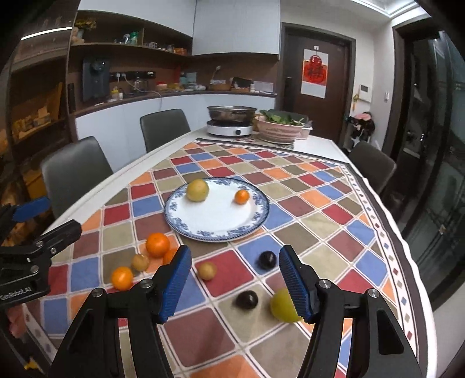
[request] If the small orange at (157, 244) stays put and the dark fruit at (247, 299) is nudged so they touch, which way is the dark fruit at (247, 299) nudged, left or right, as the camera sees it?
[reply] left
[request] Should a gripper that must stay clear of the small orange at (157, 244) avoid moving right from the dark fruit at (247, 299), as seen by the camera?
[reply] no
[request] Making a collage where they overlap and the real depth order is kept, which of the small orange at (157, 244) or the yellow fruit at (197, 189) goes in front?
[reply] the small orange
